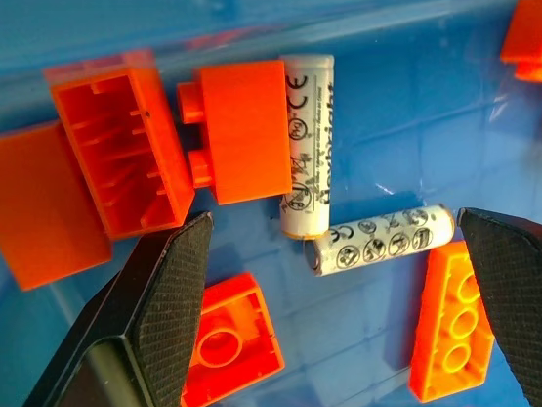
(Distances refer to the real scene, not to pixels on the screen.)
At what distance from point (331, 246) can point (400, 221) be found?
0.083ft

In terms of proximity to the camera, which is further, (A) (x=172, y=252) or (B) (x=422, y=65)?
(B) (x=422, y=65)

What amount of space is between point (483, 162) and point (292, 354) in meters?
0.097

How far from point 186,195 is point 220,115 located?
19 millimetres

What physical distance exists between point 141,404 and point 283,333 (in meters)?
0.078

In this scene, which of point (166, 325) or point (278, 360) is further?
point (278, 360)

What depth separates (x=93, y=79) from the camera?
0.071 metres

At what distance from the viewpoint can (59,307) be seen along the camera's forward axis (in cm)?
9.7

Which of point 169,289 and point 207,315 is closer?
point 169,289

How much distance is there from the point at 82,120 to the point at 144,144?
13mm

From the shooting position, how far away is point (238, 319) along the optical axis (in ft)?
0.389

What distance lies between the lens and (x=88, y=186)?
7.5 centimetres

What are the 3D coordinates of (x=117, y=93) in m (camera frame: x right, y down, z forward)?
(-0.031, -0.022, 0.077)

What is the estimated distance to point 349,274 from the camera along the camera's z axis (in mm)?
134

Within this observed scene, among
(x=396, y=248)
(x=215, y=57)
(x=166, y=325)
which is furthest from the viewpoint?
(x=396, y=248)

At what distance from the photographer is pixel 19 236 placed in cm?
7.8

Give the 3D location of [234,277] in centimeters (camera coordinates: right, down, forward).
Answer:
(-1.1, 2.3, 11.8)

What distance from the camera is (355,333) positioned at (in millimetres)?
145

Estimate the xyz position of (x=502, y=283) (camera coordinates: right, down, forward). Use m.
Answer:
(0.051, 0.017, 0.083)

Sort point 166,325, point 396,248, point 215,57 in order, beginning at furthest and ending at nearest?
point 396,248 → point 215,57 → point 166,325

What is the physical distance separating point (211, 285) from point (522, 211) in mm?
126

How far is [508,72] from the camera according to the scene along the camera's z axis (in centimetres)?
12.5

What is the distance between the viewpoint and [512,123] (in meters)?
0.134
